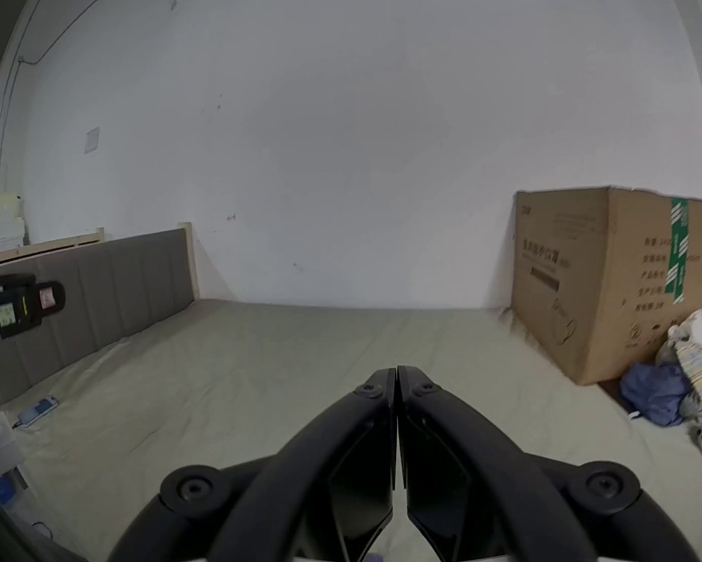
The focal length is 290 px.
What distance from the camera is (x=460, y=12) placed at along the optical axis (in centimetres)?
80.9

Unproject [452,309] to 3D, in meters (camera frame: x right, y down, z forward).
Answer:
(0.414, 0.125, 1.139)

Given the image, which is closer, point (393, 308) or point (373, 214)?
point (373, 214)

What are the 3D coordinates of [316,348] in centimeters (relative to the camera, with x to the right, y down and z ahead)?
(-11.0, 21.0, 88.7)

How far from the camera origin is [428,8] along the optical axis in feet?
2.738

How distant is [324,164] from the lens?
112.4 cm

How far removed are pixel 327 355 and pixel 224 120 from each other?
1.151 metres

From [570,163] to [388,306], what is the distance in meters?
1.015

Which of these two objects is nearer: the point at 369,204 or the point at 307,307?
the point at 369,204

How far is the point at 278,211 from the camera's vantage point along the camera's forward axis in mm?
1219

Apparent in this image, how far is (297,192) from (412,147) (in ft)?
1.687

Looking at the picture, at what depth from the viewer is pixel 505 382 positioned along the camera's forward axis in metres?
0.624

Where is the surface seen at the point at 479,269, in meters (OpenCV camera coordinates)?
(0.527, -0.042, 1.108)

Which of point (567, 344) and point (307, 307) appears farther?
point (307, 307)

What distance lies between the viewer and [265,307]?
4.161 feet

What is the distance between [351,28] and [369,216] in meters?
0.866

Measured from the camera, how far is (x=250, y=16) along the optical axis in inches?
39.17

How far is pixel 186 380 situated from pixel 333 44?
136.2 centimetres

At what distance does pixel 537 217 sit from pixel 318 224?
856 millimetres

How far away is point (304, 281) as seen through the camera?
4.184ft

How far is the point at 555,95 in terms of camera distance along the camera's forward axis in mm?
822
